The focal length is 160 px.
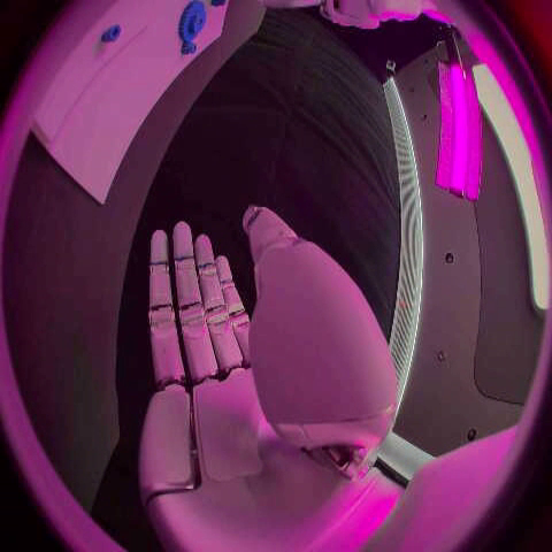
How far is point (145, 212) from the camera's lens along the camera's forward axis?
24.3 cm

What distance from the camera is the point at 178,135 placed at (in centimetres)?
26.8
